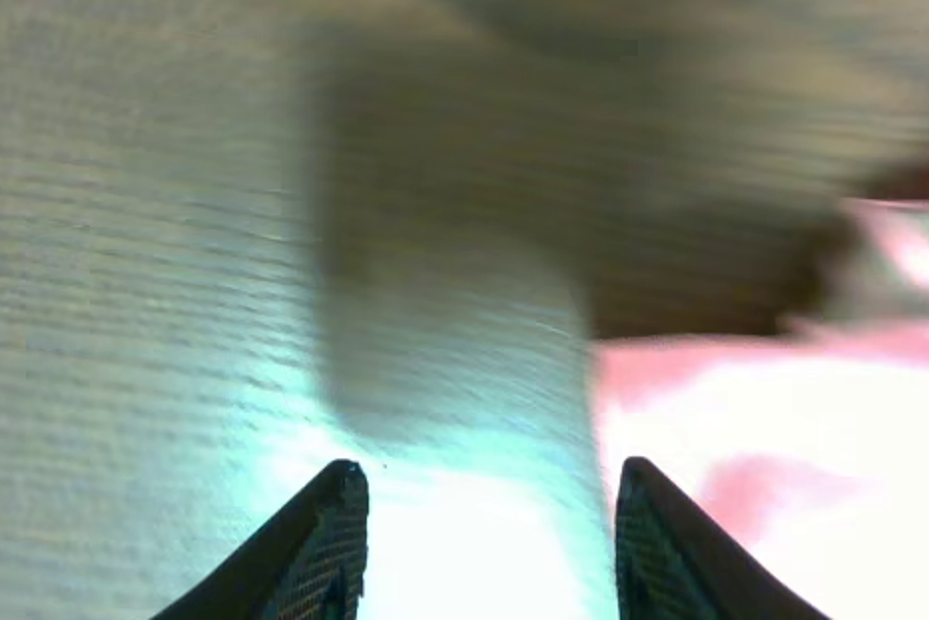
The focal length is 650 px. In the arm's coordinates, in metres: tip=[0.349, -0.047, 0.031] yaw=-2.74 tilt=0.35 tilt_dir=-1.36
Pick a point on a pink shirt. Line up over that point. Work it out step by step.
Pink shirt: pixel (914, 461)
Spot straight below the gripper: (460, 401)
Gap right in the picture ≈ 0.099 m
Gap up in the picture ≈ -0.015 m
Picture right, in the arm's axes = (cos(yaw), sin(yaw)) = (cos(-2.74), sin(-2.74)) = (-0.920, -0.391)
Picture up, in the arm's axes = (-sin(yaw), cos(yaw)) = (0.391, -0.920)
Move = gap right * picture right + gap up * picture up = 0.099 * (-0.920, -0.391) + (-0.015) * (0.391, -0.920) = (-0.097, -0.025) m
Goal = tip + move = (0.349, -0.047) + (-0.097, -0.025) = (0.252, -0.072) m
Distance to move = sqrt((-0.097)^2 + (-0.025)^2) = 0.100 m
Lined up before moving (within 0.02 m)? 0.100 >= 0.02, so no
